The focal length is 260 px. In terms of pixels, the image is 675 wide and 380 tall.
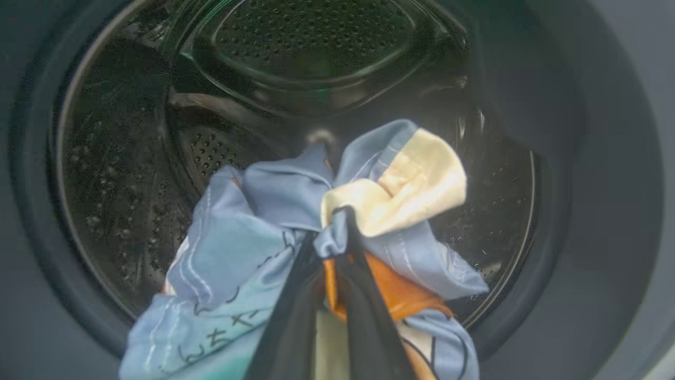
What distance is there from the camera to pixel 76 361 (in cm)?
15.1

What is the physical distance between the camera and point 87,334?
0.546ft
